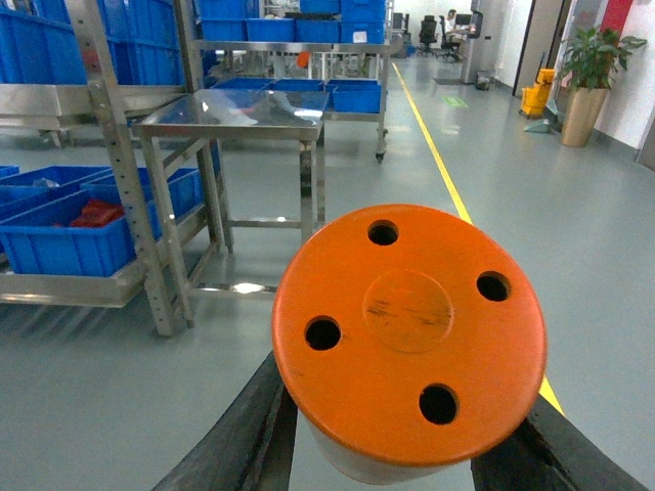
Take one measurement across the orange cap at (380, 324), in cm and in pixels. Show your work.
Actual span ≈ 4.5 cm
Endpoints: (280, 284), (539, 388)
Span in the image = √((539 - 280)² + (388 - 284)²) = 279 px
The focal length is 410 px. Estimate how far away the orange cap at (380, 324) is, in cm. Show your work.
Depth = focal length × actual span / span in the image = 410 × 4.5 / 279 = 6.6 cm
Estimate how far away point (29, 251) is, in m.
1.228
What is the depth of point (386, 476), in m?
0.067
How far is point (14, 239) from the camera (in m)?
1.212
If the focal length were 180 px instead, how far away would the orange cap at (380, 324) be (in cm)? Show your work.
Depth = focal length × actual span / span in the image = 180 × 4.5 / 279 = 2.9 cm
